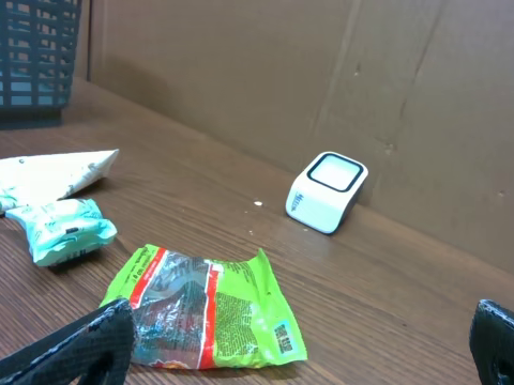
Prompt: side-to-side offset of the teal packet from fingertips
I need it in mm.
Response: 213 millimeters left.

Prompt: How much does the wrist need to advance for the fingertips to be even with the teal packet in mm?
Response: About 196 millimeters.

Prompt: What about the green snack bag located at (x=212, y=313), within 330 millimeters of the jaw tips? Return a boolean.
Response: True

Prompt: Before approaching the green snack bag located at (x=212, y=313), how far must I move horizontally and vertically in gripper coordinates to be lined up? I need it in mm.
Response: 75 millimeters left, then 143 millimeters down.

